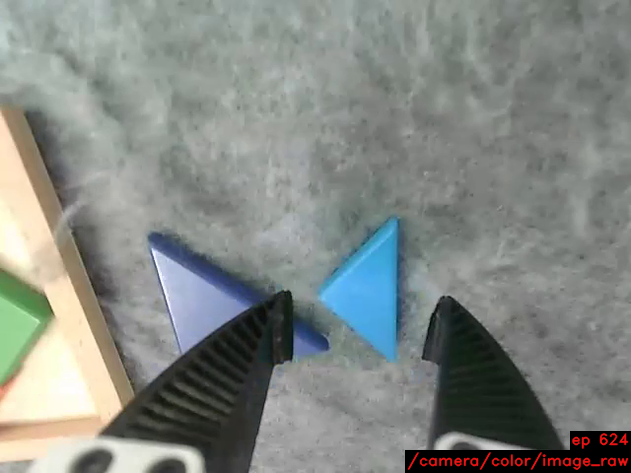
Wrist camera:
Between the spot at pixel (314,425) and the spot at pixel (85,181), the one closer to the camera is the spot at pixel (85,181).
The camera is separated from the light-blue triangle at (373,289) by fourteen centimetres.
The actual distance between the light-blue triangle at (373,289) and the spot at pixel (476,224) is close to four centimetres.
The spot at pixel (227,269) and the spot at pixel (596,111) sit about twelve centimetres from each other.
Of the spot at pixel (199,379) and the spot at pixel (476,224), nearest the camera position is the spot at pixel (199,379).
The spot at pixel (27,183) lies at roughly thirteen centimetres from the camera.
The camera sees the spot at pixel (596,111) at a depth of twelve centimetres.
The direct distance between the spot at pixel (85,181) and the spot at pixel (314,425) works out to twelve centimetres.
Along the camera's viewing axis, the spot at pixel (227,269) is fifteen centimetres out.
